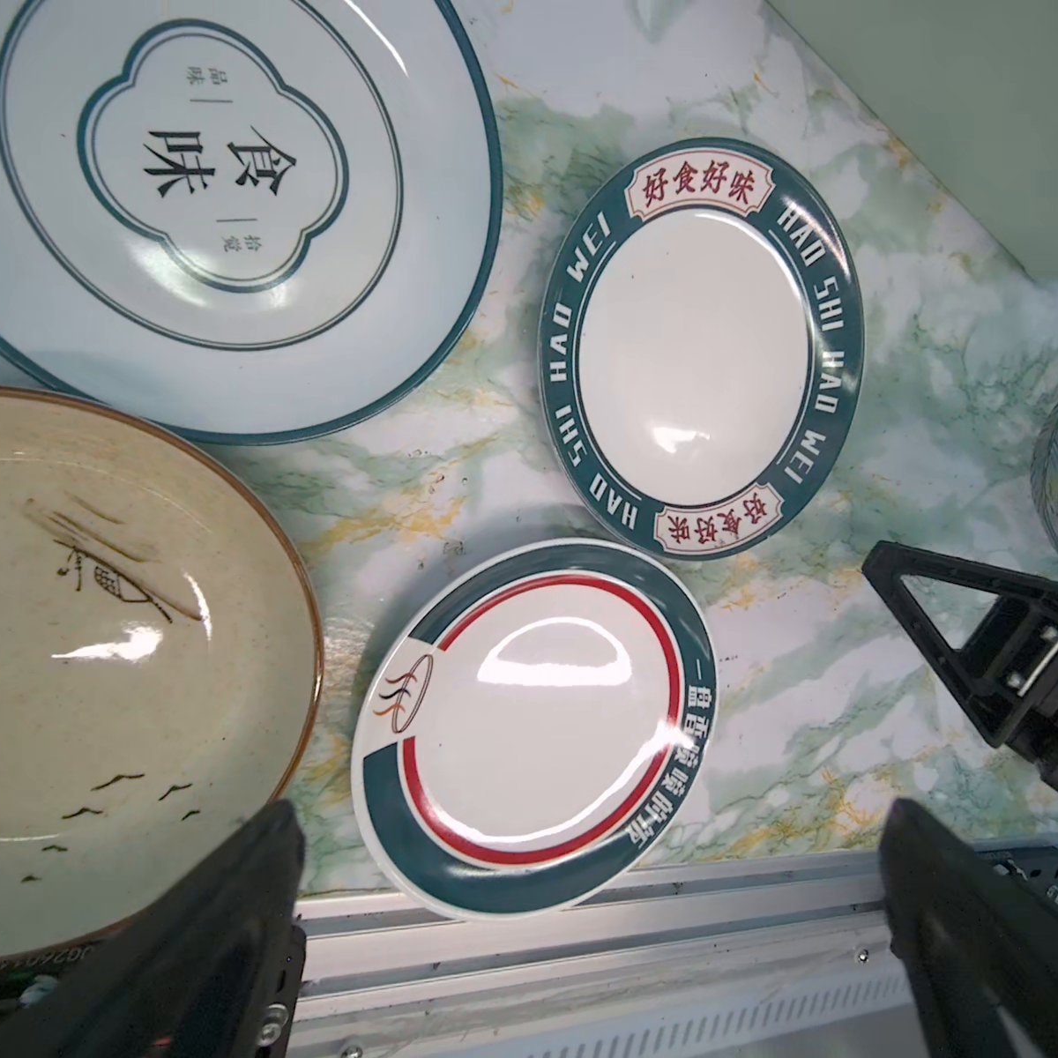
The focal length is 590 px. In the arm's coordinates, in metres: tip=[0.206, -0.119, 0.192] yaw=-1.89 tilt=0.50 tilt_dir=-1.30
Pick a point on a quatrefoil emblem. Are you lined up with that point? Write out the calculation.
Quatrefoil emblem: pixel (164, 184)
Where the gripper would land: (406, 543)
Gap right in the picture ≈ -0.074 m
Gap up in the picture ≈ 0.127 m
Picture right, in the arm's axes = (cos(yaw), sin(yaw)) = (cos(-1.89), sin(-1.89)) = (-0.314, -0.949)
Picture up, in the arm's axes = (-sin(yaw), cos(yaw)) = (0.949, -0.314)
Move = gap right × picture right + gap up × picture up = -0.074 × (-0.314, -0.949) + 0.127 × (0.949, -0.314) = (0.144, 0.030) m
New position = tip + move = (0.206, -0.119) + (0.144, 0.030) = (0.350, -0.089) m
Distance to move = √(0.144² + 0.030²) = 0.147 m
Lined up (within 0.02 m)? 0.147 ≥ 0.02, so no
